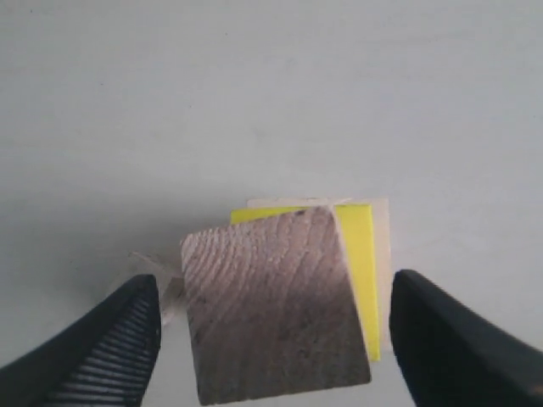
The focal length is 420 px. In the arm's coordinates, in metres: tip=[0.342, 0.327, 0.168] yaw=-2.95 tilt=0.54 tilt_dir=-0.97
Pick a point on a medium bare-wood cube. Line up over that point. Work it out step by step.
Medium bare-wood cube: at (274, 324)
Where the gripper would land: (275, 304)
Gap right in the picture: about 0.000 m
Gap up in the picture: about -0.005 m
Picture right, in the arm's axes = (cos(yaw), sin(yaw)) = (cos(-2.95), sin(-2.95)) = (-0.982, -0.190)
Picture up, in the arm's axes = (-sin(yaw), cos(yaw)) = (0.190, -0.982)
Move = gap right * picture right + gap up * picture up = 0.000 * (-0.982, -0.190) + (-0.005) * (0.190, -0.982) = (-0.001, 0.005) m
Target = tip + move = (0.342, 0.327) + (-0.001, 0.005) = (0.341, 0.332) m
Distance to move = sqrt((-0.001)^2 + 0.005^2) = 0.005 m
Lined up to begin with (within 0.02 m)? 0.005 < 0.02, so yes
